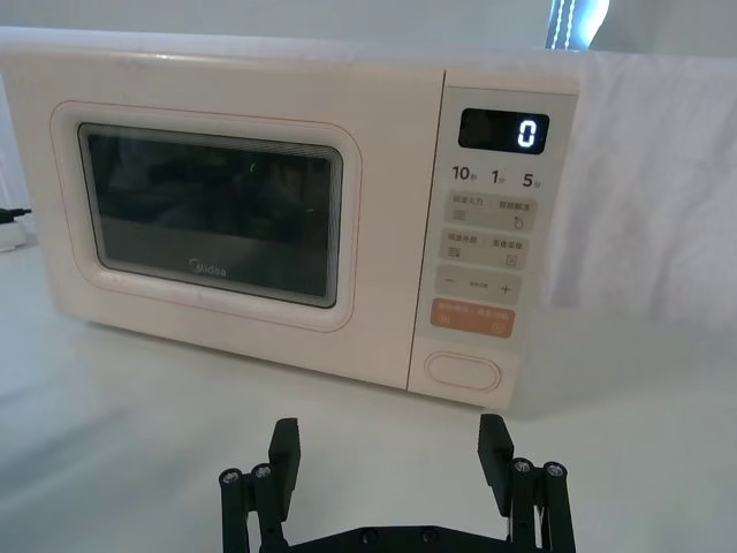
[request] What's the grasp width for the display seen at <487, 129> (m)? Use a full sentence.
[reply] Width-wise, the display seen at <487, 129> comes in at 0.023 meters.
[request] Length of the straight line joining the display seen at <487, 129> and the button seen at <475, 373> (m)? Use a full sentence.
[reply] The straight-line distance between the display seen at <487, 129> and the button seen at <475, 373> is 0.178 meters.
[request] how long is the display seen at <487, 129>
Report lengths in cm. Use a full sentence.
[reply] Along its longest axis, the display seen at <487, 129> measures 5.2 centimeters.
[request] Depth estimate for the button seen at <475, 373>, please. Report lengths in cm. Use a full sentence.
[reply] The button seen at <475, 373> is at a depth of 34.7 centimeters.
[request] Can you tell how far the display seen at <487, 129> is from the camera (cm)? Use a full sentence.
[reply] From where the picture was taken, the display seen at <487, 129> is about 28.3 centimeters away.
